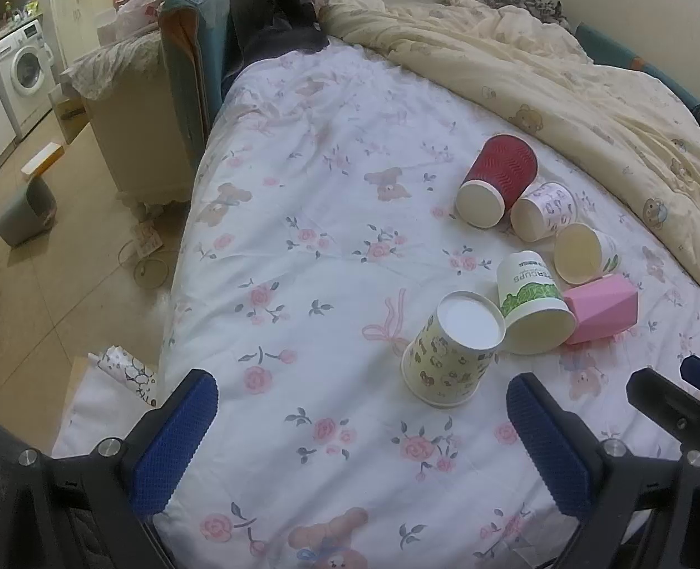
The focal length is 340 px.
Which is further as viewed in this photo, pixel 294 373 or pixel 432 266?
pixel 432 266

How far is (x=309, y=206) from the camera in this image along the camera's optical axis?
36.9cm

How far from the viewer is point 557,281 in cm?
34.9

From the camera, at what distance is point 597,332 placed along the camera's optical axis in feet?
0.91

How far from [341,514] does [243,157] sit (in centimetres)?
39.3

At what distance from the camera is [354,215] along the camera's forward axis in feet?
1.23

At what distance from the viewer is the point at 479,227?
0.39 metres

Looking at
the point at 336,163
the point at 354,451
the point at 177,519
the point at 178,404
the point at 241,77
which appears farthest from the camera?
the point at 241,77

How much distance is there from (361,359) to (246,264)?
0.13 metres

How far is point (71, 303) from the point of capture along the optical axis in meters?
0.81

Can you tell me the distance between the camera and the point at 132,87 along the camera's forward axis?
0.56 meters

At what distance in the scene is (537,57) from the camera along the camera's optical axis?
713 mm

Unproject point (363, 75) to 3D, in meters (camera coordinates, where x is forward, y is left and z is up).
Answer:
(0.600, -0.025, 0.419)

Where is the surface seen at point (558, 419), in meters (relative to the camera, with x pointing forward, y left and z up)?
(0.075, -0.056, -0.037)

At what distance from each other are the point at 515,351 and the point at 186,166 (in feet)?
2.84

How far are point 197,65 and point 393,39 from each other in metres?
0.50

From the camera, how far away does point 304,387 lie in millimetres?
244

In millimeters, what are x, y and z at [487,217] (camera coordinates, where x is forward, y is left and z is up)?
(366, -158, 76)

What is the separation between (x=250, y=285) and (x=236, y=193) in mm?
124

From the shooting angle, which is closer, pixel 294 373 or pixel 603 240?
pixel 294 373

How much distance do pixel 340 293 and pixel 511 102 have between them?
1.671ft

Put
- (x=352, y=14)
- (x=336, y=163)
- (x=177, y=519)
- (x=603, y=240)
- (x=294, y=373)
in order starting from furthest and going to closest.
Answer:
(x=352, y=14) > (x=336, y=163) > (x=603, y=240) > (x=294, y=373) > (x=177, y=519)

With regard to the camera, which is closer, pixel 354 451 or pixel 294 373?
pixel 354 451
